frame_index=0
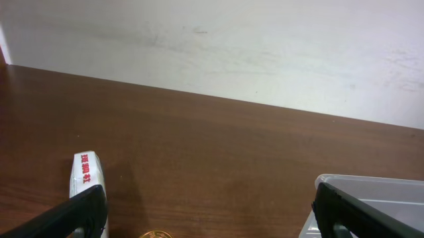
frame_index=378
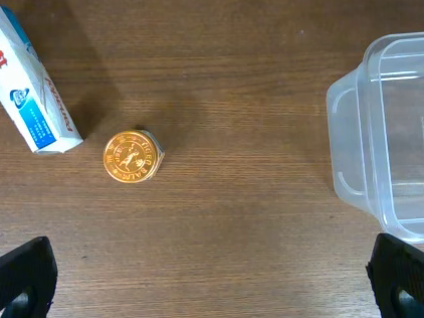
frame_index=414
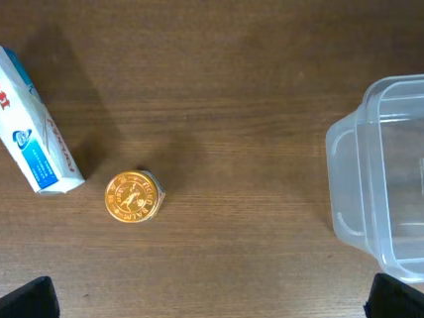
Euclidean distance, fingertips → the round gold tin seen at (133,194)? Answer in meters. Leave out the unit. 0.155
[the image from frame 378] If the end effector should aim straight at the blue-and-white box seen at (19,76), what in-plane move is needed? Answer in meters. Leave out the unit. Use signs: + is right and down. [-0.146, -0.007]
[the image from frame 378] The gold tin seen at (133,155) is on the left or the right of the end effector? left
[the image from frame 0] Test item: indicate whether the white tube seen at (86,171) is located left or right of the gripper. left
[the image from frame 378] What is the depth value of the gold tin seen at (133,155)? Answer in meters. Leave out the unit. 0.237
